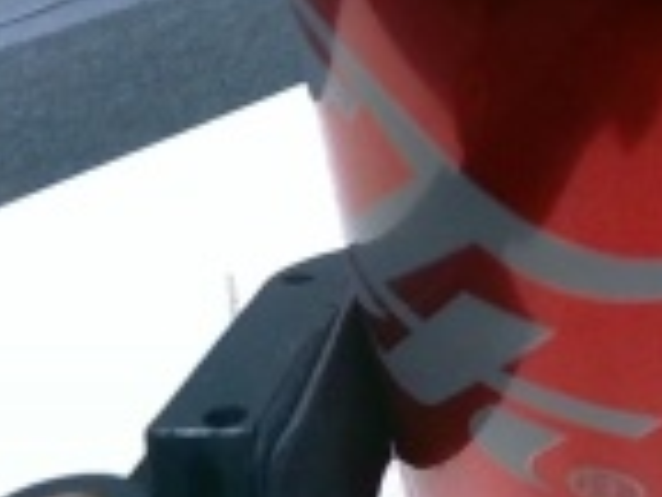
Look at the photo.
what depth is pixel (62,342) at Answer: 37.7 centimetres
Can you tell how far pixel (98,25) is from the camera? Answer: 161.1 centimetres
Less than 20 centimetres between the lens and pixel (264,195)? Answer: no
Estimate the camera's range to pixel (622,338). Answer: 5.8 centimetres
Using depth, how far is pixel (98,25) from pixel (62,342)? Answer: 130.9 centimetres
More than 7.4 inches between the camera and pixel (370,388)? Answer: no
